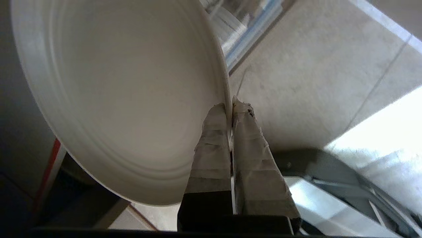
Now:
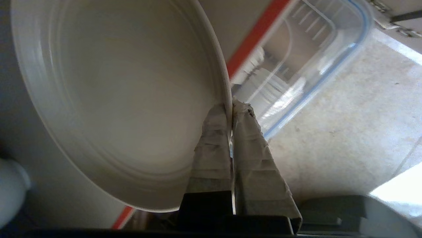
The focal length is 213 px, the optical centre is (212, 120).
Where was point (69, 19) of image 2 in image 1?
out of view
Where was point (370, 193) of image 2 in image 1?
[325, 147]
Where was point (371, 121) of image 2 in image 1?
[329, 77]
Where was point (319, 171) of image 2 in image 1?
[281, 127]
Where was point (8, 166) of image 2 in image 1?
out of view
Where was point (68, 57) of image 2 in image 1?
out of view
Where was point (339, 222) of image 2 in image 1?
[289, 166]
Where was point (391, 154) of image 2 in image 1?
[345, 109]
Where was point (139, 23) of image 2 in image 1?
out of view
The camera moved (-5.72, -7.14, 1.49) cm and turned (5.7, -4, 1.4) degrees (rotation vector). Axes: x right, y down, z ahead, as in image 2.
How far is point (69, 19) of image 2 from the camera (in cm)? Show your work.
Same point in image 1: out of view, so can't triangulate
Depth by eye: about 16.6 cm
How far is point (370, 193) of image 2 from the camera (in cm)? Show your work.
Same point in image 1: (325, 147)
Lens distortion: small
With the camera's turn undone = (325, 147) rotated by (-5.7, 4, -1.4) degrees = (348, 167)
Shift in y = 167 - 193 = -26 px
Pixels from centre = 167 - 120 = 47 px
Depth = (focal length * move down - pixels from centre * move ahead) / shift = (213 * (-7.14) - 47 * 1.49) / (-26) = (-1520.82 - 70.03) / (-26) = -1590.85 / (-26) = 61.2 cm
